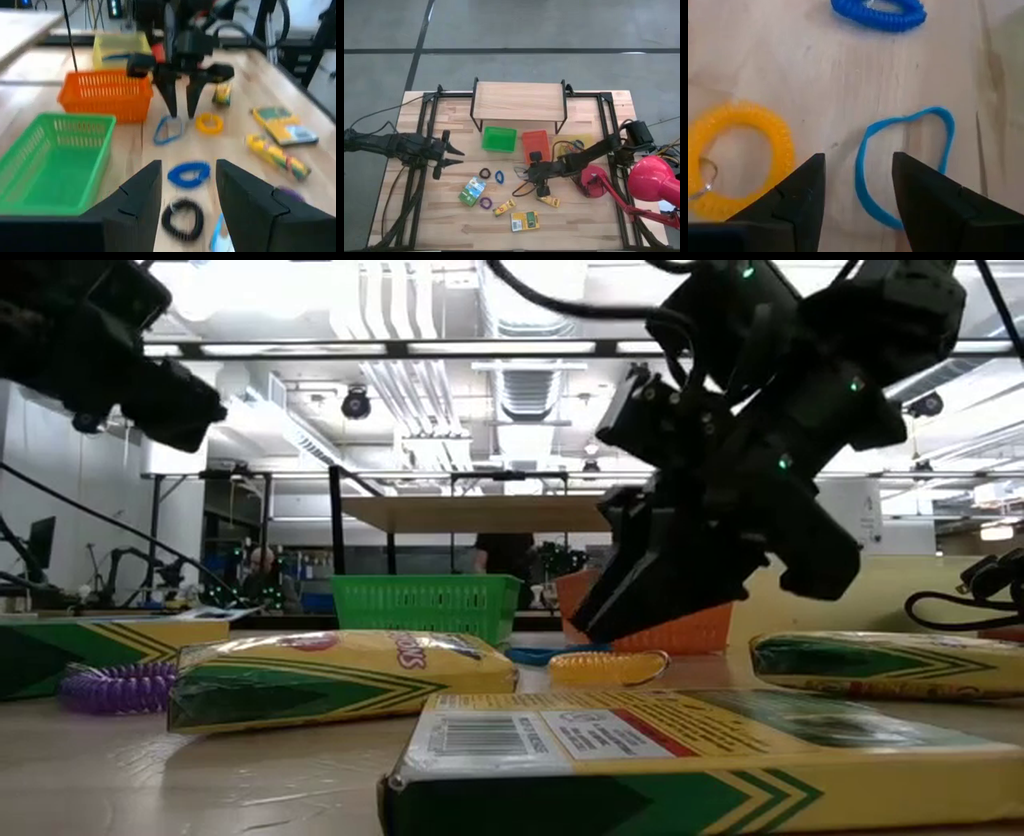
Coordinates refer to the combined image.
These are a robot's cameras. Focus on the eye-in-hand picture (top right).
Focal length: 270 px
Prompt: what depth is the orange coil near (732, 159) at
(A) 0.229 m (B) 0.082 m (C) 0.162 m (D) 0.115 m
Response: (D) 0.115 m

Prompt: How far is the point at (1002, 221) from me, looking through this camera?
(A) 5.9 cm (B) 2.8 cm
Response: (A) 5.9 cm

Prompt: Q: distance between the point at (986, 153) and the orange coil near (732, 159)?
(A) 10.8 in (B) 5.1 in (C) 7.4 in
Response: (B) 5.1 in

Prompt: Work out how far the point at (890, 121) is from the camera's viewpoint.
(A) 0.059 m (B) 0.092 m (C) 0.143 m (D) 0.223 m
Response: (C) 0.143 m

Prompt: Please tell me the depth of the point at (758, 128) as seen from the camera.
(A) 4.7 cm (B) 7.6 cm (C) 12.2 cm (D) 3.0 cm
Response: (C) 12.2 cm

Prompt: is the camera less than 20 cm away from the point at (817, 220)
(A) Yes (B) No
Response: (A) Yes

